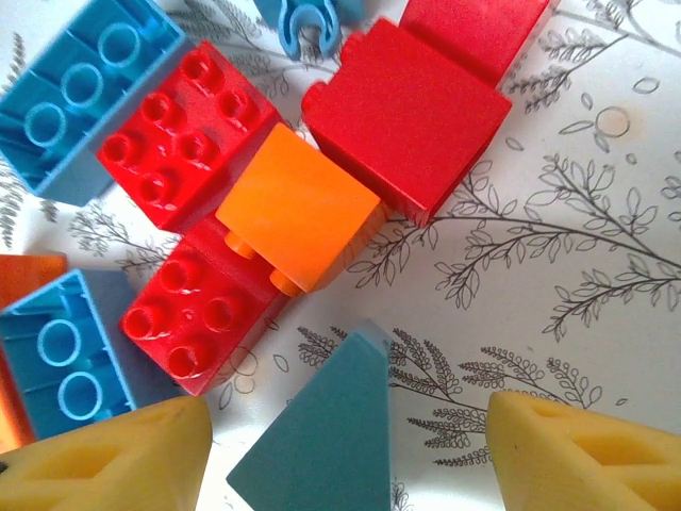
Which do the jaws come closer to, the long blue lego at column 119, row 48 or the orange brick at column 294, row 210? Return JSON.
Answer: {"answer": "orange brick"}
